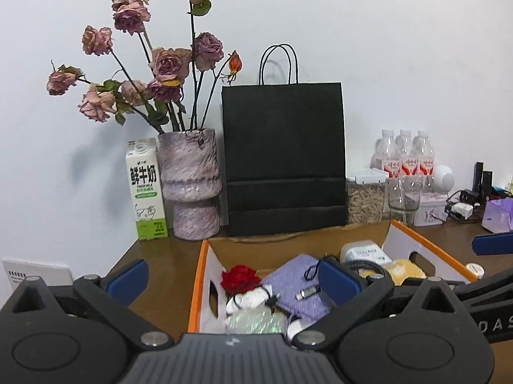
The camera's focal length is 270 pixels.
Operator: Would someone be mistaken to describe the milk carton seen at (143,174) as bigger than the red rose seen at (240,279)?
Robot: no
Operator: Would pulling the milk carton seen at (143,174) to the right bring it closer to the centre of the photo?
Robot: yes
